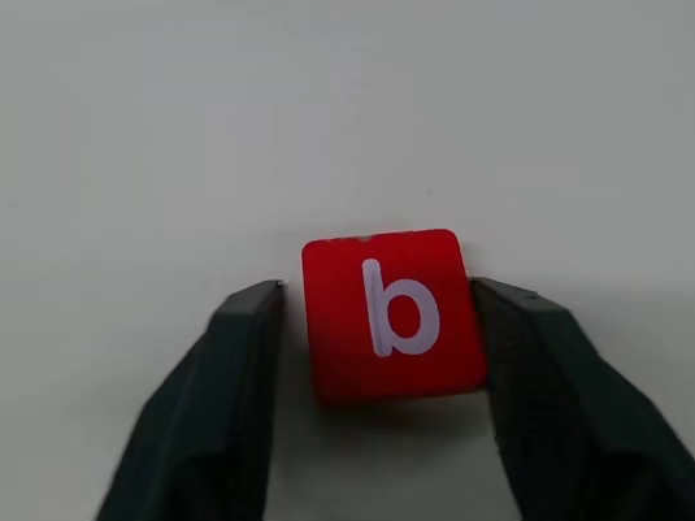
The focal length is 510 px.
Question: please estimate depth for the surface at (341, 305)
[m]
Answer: 0.097 metres

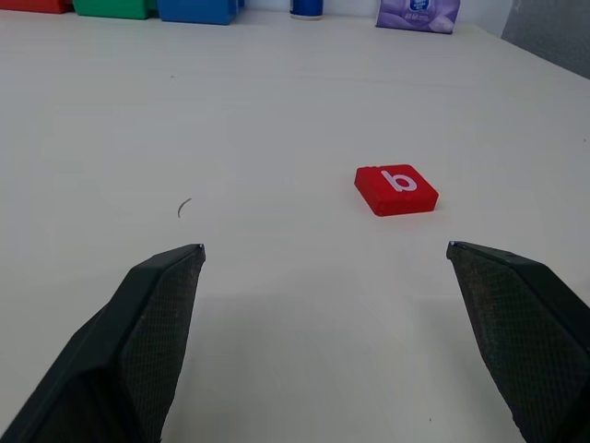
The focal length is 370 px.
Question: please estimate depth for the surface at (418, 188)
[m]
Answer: 0.186 metres

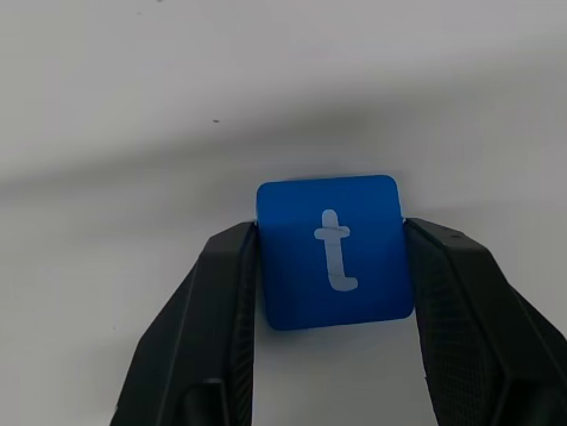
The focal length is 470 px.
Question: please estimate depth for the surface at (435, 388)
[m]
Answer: 0.080 metres

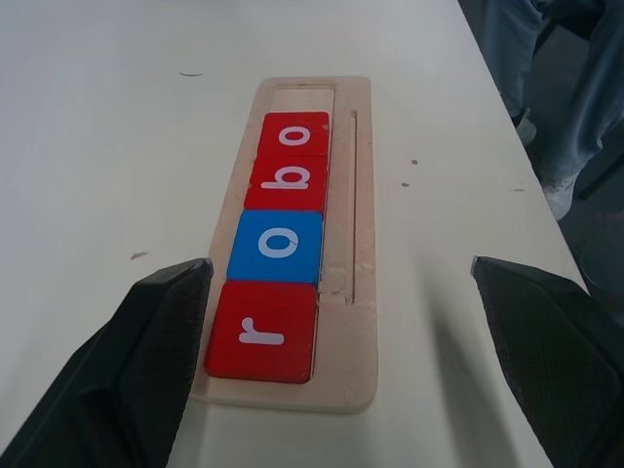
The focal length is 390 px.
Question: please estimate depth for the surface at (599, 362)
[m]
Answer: 0.061 metres

